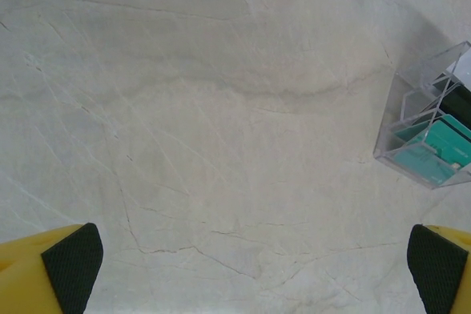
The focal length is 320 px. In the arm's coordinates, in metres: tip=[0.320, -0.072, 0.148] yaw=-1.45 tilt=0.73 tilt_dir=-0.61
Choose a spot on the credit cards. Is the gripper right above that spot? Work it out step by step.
Credit cards: pixel (440, 146)
Spot straight below the gripper: (150, 189)
Gap right in the image ≈ 0.265 m
Gap up in the image ≈ 0.023 m
Image right, in the arm's axes = (cos(yaw), sin(yaw)) = (cos(-1.45), sin(-1.45)) = (0.121, -0.993)
Image up, in the arm's axes = (-sin(yaw), cos(yaw)) = (0.993, 0.121)
Move = gap right × image right + gap up × image up = 0.265 × (0.121, -0.993) + 0.023 × (0.993, 0.121) = (0.055, -0.260) m
Target = tip + move = (0.320, -0.072) + (0.055, -0.260) = (0.375, -0.332) m
Distance to move = √(0.055² + (-0.260)²) = 0.266 m
Lined up (within 0.02 m)? 0.266 ≥ 0.02, so no
